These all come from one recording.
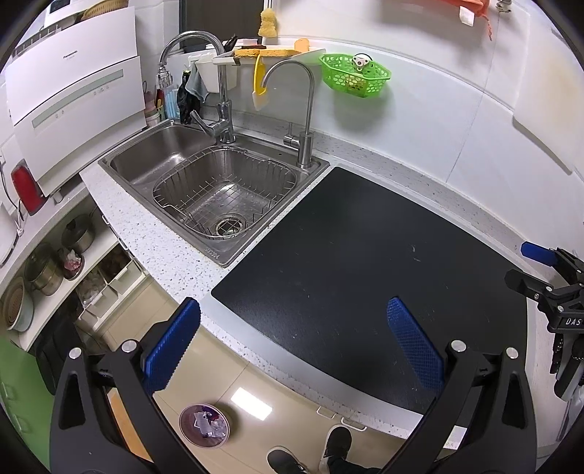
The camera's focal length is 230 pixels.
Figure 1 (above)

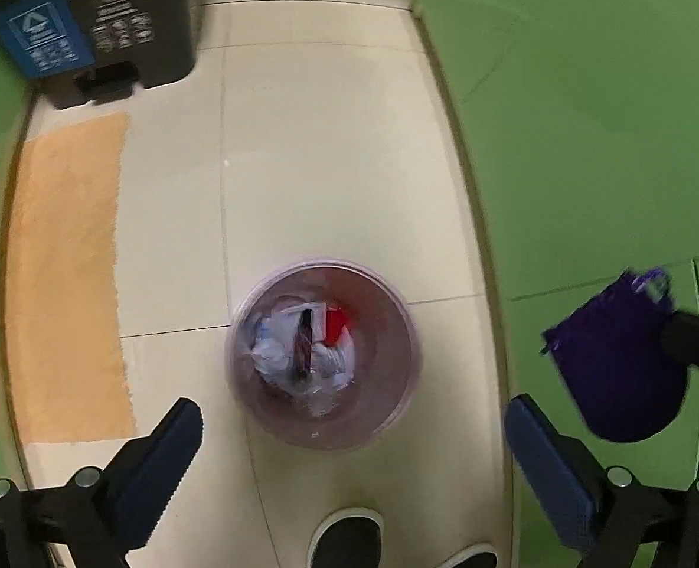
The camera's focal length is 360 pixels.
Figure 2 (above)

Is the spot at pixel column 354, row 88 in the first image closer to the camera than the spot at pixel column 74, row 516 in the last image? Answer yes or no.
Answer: no
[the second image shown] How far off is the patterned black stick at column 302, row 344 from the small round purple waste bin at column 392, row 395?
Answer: around 15.8 centimetres
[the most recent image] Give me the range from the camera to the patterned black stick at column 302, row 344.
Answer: around 50.7 centimetres
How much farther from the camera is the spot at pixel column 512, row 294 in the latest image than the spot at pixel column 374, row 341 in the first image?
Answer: 29.4 centimetres
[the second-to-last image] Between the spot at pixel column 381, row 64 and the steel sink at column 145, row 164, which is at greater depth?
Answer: the steel sink at column 145, row 164
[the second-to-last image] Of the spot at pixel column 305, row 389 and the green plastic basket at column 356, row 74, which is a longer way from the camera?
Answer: the green plastic basket at column 356, row 74
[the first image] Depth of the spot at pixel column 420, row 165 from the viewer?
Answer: around 49.0 centimetres
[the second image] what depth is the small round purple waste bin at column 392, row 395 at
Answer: around 41.2 centimetres
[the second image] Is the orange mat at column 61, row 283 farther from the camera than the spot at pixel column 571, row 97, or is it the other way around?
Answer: the orange mat at column 61, row 283
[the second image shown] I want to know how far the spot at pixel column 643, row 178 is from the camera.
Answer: around 29.7 centimetres
